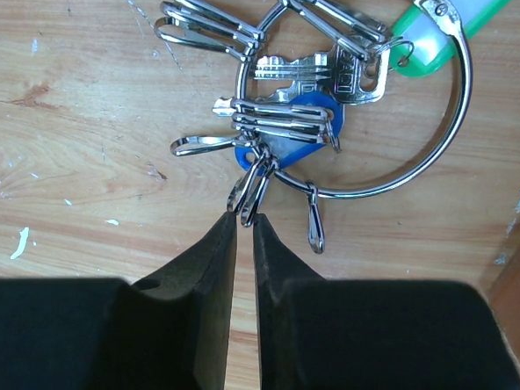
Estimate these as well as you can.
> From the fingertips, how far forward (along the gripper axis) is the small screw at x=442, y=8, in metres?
Looks like 0.030 m.
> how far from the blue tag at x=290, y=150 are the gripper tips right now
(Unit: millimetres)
Estimated at 37 mm.
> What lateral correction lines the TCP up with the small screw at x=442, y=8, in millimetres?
65 mm right to line up with the small screw at x=442, y=8.
